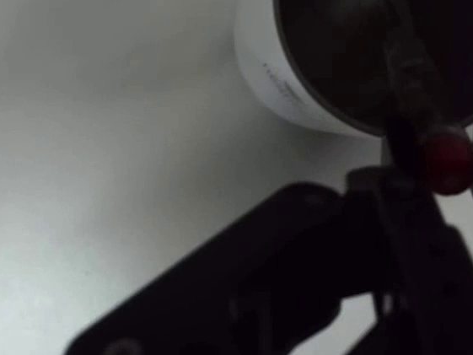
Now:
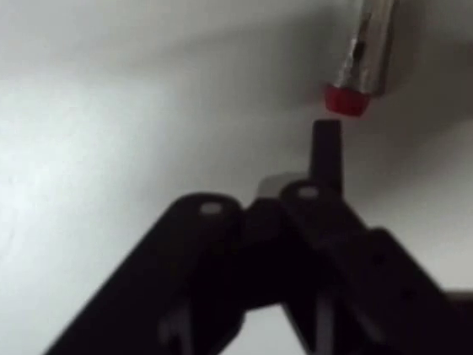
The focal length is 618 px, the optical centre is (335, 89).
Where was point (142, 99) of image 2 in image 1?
hidden
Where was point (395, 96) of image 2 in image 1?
out of view
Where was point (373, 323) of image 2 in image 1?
on the gripper
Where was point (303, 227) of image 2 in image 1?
on the gripper
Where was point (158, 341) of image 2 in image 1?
on the gripper
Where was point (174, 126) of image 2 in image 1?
out of view
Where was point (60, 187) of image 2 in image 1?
out of view
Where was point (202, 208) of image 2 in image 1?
on the gripper
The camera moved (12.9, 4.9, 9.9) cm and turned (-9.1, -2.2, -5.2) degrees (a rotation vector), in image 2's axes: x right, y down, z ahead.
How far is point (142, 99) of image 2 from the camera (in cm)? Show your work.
In image 1: hidden, so can't triangulate
Estimated depth ≈ 20.3 cm
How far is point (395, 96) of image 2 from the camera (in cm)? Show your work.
In image 1: out of view, so can't triangulate
Estimated depth ≈ 22.1 cm
